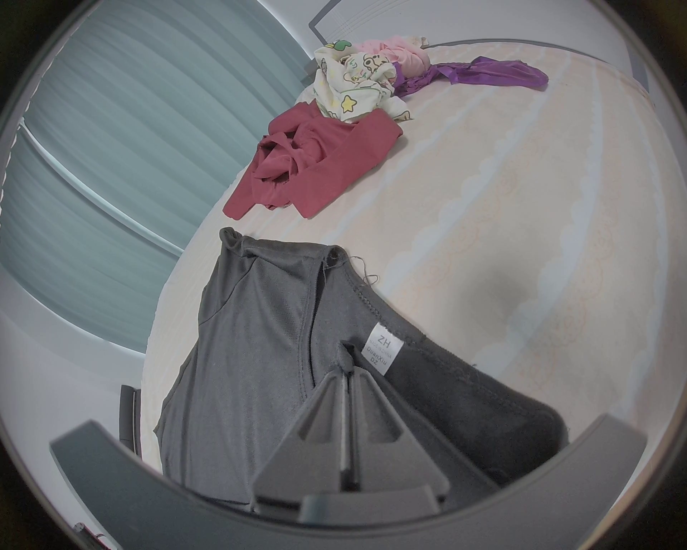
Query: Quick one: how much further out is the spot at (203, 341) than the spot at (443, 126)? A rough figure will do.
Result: 0.06 m.
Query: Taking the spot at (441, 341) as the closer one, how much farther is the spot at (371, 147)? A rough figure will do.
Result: 0.07 m.
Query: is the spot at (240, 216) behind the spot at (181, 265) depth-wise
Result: No.
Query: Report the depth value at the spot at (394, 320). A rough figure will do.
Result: 0.10 m.
